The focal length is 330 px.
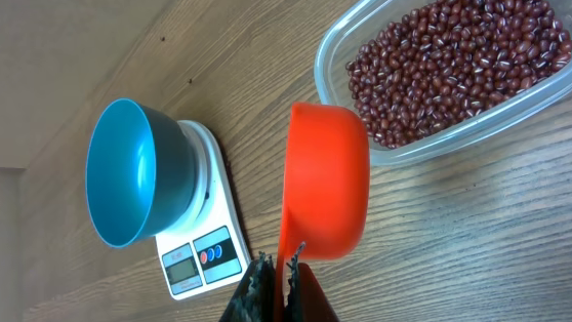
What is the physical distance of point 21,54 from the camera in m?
0.543

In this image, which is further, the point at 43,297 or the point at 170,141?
the point at 43,297

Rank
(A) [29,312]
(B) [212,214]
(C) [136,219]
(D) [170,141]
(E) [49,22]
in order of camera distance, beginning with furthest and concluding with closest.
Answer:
(A) [29,312]
(E) [49,22]
(C) [136,219]
(B) [212,214]
(D) [170,141]

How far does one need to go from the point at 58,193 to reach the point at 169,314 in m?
0.481

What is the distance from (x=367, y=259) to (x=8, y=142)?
0.871 metres

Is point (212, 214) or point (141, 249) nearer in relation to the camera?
point (212, 214)

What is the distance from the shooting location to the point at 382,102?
0.800ft

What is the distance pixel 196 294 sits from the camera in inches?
16.28

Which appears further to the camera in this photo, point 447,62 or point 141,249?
point 141,249

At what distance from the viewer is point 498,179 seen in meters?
0.236

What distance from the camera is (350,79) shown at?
26.8cm

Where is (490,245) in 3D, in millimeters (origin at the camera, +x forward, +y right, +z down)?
(236, 147, 61)

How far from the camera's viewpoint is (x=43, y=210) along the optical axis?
815 millimetres

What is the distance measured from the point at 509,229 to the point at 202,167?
0.982 ft

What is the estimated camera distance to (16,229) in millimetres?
909

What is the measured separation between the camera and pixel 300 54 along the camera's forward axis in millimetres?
353

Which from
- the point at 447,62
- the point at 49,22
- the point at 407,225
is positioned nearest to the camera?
the point at 447,62

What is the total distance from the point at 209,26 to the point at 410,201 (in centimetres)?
35.1

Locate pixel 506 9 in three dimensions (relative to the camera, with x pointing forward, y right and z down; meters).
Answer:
(0.205, 0.139, -0.095)

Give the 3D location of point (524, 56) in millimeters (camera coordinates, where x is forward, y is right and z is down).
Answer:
(198, 145, -63)

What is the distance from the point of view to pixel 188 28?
1.591 ft

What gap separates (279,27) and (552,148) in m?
0.282

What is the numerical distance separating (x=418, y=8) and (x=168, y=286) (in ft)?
1.497
